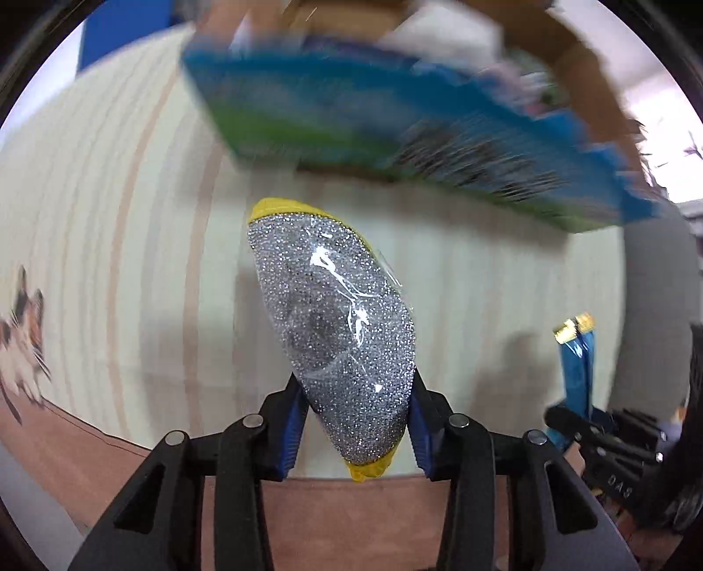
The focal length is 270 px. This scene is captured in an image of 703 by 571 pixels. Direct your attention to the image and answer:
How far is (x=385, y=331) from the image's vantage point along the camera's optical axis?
9.2cm

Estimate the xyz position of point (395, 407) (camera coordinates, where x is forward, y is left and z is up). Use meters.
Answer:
(0.091, -0.015, -0.039)

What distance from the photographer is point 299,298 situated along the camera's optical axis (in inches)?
3.52

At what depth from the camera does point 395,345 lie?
0.093 metres

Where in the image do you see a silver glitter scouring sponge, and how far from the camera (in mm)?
(333, 316), 88 mm

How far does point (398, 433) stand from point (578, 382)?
0.355ft

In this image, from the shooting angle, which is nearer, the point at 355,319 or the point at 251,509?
the point at 251,509

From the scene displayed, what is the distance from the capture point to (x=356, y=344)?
0.088m

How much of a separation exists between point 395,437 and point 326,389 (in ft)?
0.113

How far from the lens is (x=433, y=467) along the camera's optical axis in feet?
0.201

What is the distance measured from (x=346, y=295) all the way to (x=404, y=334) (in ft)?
0.085

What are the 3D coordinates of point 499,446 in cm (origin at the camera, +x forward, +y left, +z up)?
(6.5, -4.5, -4.5)

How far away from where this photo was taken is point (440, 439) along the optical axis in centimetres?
6.9

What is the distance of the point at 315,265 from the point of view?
0.090 m

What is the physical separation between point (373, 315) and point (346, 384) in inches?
1.01

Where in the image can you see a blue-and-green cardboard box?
(374, 118)

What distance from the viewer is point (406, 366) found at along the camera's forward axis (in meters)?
0.094

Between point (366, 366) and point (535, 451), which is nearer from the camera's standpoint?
point (535, 451)

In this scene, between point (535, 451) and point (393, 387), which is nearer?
point (535, 451)
